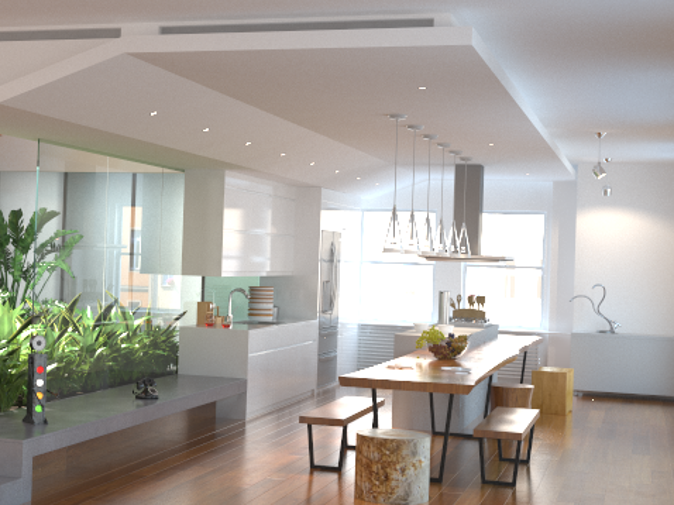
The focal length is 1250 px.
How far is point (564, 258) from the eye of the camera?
51.3 ft

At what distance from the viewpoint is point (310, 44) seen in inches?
245

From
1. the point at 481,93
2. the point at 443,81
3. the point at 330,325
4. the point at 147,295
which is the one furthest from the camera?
the point at 330,325

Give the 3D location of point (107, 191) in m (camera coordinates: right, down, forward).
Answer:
(-1.82, -0.49, 9.84)

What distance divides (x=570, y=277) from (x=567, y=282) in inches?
3.0

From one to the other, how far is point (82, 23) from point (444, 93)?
7.78 ft

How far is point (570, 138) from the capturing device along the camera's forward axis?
1225 centimetres

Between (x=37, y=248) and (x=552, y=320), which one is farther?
(x=552, y=320)

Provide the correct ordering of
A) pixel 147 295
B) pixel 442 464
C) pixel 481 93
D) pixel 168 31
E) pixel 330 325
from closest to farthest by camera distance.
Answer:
pixel 168 31
pixel 481 93
pixel 442 464
pixel 147 295
pixel 330 325

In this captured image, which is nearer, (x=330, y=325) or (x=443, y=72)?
(x=443, y=72)

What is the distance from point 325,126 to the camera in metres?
9.89

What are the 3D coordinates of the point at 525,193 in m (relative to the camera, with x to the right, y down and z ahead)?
(2.32, -0.73, 15.85)

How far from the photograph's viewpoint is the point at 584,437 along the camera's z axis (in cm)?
1116

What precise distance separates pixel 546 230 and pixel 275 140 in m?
6.41

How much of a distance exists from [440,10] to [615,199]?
9352 mm

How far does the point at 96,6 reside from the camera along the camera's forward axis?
20.2ft

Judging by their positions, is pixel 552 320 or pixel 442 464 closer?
pixel 442 464

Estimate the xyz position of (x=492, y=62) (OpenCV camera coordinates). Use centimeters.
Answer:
(84, -103, 688)

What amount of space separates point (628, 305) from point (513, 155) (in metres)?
3.65

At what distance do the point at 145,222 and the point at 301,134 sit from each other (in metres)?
1.56

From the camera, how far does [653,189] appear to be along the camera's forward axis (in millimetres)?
14981

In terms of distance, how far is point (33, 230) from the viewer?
36.9ft

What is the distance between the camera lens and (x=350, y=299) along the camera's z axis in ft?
50.3
